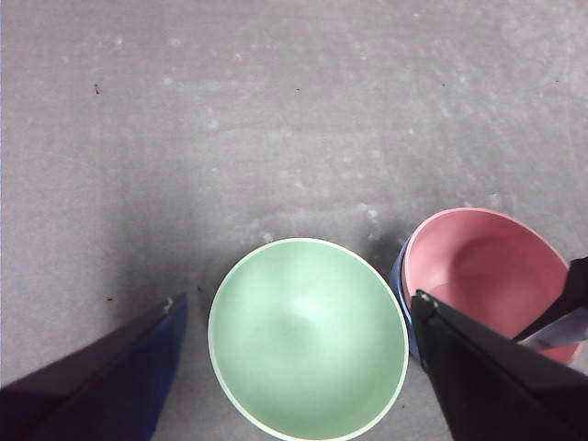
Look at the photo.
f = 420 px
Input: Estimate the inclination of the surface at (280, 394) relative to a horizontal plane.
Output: 43°
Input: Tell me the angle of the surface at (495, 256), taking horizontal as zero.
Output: 71°
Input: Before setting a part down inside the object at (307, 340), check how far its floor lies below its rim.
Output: 7.1 cm
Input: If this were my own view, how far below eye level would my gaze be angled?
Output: 57°
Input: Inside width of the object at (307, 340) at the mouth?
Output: 13.8 cm
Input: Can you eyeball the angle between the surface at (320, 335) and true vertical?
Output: 75°
